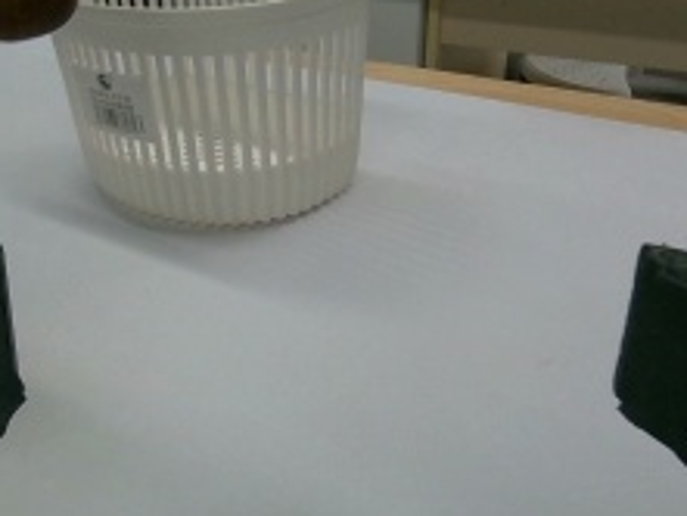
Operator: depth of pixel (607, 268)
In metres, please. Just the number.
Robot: 0.282
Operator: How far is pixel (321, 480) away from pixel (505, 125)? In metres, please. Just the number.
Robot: 0.270
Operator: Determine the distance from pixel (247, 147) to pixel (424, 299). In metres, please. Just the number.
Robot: 0.096
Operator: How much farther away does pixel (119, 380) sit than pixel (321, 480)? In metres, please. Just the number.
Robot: 0.030
